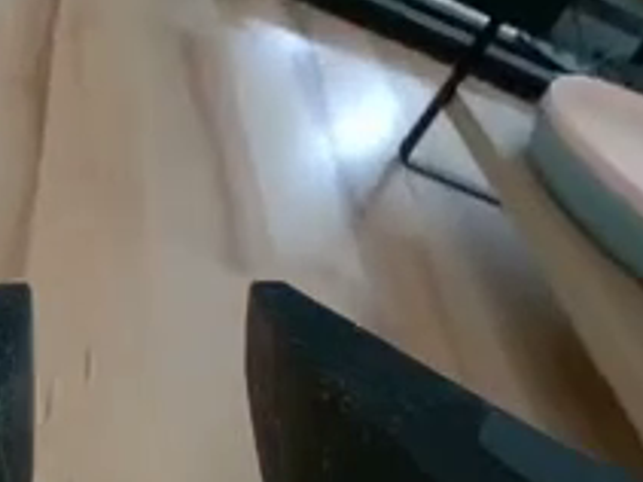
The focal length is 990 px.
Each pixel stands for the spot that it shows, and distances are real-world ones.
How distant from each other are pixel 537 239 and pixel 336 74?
0.652 ft

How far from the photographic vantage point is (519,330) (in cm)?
43.4

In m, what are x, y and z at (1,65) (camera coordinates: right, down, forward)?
(-0.126, -0.069, 0.375)

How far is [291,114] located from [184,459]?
0.257 meters

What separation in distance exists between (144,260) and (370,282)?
0.105 meters

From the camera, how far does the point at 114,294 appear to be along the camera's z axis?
30.3 centimetres

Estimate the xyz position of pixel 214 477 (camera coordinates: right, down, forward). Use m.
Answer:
(-0.029, 0.062, 0.268)

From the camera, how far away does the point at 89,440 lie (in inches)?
9.86

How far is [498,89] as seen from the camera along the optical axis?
0.714 m

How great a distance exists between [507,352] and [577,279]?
0.046 metres

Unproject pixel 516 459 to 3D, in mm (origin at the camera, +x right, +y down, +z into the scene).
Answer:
(12, 14, 74)

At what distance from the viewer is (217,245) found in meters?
0.360

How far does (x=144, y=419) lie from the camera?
10.55 inches

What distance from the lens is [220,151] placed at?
419 mm

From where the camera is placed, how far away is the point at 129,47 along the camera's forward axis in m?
0.455

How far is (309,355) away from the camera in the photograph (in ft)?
0.292
